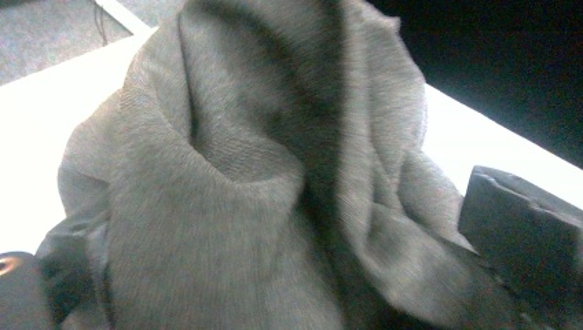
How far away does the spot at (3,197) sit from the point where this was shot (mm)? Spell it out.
one hundred ninety-six millimetres
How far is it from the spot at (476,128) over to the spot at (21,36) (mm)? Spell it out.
one thousand six hundred eighty millimetres
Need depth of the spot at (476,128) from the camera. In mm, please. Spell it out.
three hundred twenty millimetres
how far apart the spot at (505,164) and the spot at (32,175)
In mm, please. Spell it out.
four hundred five millimetres
